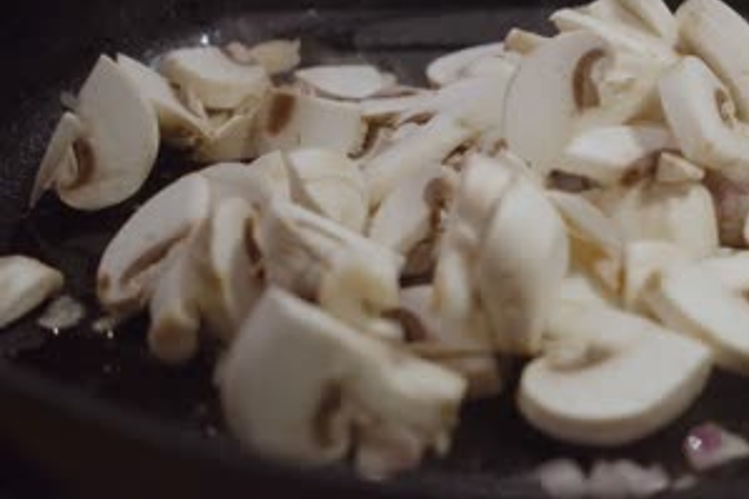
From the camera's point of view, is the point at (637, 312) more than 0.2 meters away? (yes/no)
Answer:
Yes.
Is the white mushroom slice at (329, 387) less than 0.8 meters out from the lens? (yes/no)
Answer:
Yes.
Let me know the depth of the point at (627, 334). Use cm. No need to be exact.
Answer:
It's about 39 centimeters away.
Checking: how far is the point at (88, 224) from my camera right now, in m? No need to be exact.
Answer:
About 0.45 meters.
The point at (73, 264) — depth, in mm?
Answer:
Estimated at 444 millimeters.
